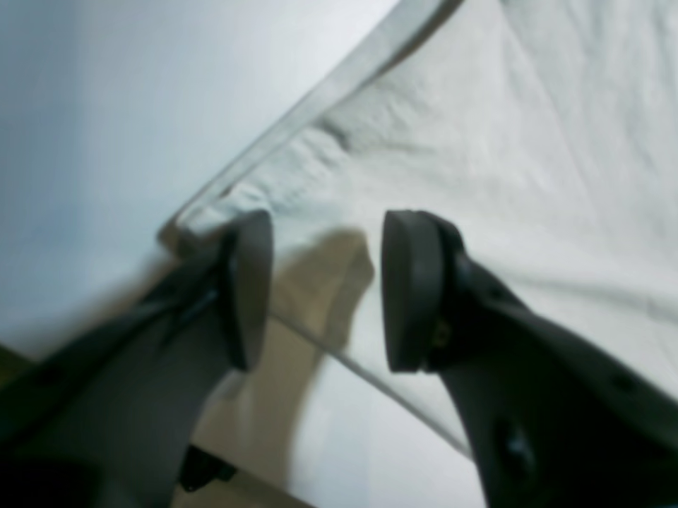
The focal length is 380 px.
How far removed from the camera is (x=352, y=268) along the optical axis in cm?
12.9

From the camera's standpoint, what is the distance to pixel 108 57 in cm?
9.4

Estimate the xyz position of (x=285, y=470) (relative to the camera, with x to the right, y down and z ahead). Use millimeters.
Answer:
(-19, 78, 136)

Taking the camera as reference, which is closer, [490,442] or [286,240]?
[490,442]

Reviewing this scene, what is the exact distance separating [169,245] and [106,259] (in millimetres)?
17

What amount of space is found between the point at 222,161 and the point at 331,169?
0.108ft

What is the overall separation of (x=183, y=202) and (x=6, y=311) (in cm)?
5.4

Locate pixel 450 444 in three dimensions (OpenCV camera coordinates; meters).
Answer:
(0.046, 0.078, 0.156)

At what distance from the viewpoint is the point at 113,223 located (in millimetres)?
102

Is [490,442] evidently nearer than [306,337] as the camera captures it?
Yes

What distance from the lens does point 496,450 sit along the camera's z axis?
77 mm

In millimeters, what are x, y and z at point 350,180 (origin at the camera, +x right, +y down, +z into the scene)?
(4, -24, 124)

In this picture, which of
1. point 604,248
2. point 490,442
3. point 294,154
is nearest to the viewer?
point 490,442

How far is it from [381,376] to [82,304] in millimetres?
98

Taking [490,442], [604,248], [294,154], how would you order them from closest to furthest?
[490,442] → [294,154] → [604,248]

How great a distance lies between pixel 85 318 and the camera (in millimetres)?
106

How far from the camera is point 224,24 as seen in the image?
0.101 metres

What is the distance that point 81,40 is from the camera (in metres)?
0.092

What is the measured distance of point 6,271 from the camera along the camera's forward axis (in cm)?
9.6

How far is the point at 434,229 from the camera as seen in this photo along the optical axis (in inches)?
3.55

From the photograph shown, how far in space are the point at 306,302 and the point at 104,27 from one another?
9.2 centimetres

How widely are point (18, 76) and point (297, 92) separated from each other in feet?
0.224

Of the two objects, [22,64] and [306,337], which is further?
[306,337]
